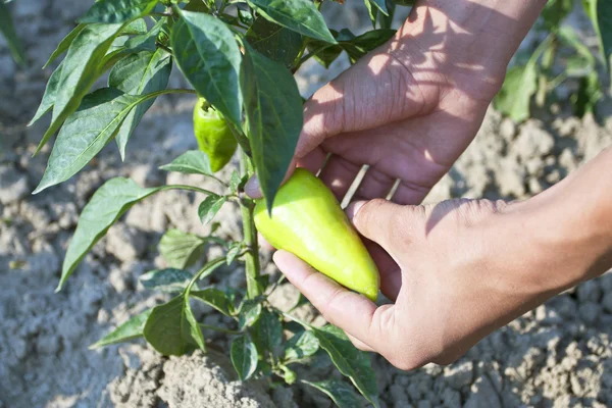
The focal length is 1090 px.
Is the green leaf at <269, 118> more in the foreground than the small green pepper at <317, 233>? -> yes
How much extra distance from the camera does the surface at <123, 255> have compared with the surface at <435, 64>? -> 5.1 inches
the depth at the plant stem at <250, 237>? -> 27.7 inches
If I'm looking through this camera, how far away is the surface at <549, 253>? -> 24.0 inches
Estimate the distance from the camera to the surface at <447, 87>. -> 29.5 inches
